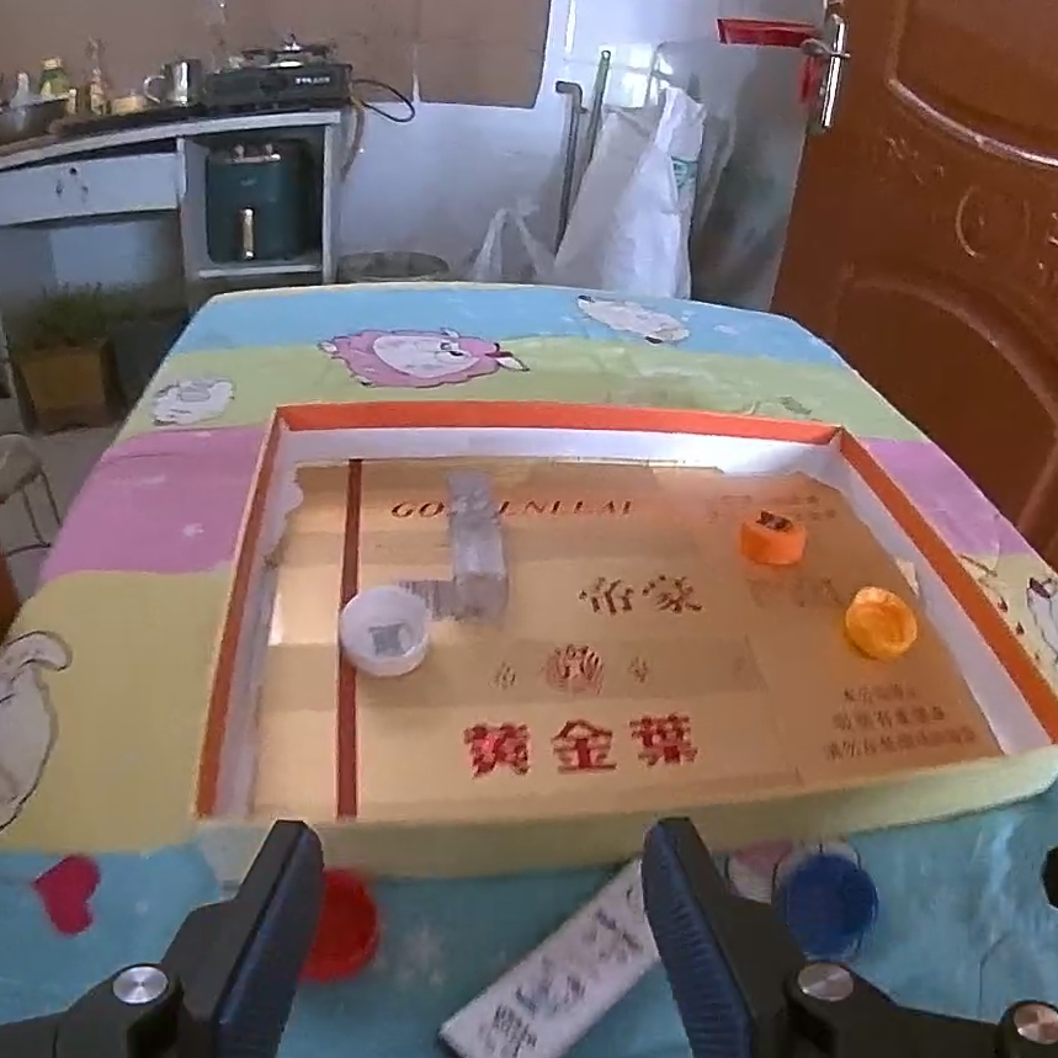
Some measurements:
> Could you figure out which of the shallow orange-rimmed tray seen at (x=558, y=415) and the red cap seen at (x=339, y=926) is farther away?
shallow orange-rimmed tray
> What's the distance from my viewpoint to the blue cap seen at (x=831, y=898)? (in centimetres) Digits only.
19.3
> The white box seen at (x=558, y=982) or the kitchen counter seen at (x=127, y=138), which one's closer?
white box
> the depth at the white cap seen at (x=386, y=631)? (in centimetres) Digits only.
24.8
